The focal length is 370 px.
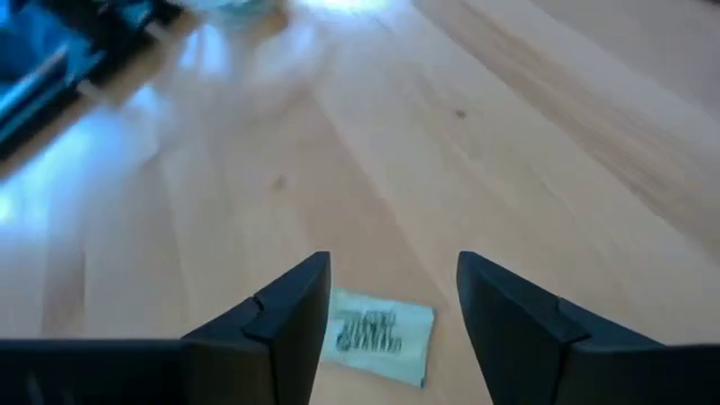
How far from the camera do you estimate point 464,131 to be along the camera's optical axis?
0.210m

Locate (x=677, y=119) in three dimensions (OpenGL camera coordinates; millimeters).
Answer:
(142, 39, -163)

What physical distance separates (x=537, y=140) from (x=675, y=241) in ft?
0.242

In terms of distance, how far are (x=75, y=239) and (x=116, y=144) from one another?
0.108 metres

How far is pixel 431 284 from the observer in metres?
0.179

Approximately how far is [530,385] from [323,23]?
0.323m

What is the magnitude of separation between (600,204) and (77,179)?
0.479 m

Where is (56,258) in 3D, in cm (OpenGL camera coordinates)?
(-29.2, -5.0, -34.3)

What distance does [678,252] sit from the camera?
5.62 inches

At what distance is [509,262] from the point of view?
0.553 ft

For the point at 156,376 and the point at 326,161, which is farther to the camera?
the point at 326,161

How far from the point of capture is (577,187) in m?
0.170

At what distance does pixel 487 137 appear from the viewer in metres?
0.201

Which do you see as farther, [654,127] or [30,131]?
[30,131]

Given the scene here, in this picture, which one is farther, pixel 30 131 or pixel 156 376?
pixel 30 131

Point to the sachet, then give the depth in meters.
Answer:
(377, 335), 0.178 meters

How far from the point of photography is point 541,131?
189 mm

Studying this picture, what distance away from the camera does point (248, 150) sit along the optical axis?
0.946ft
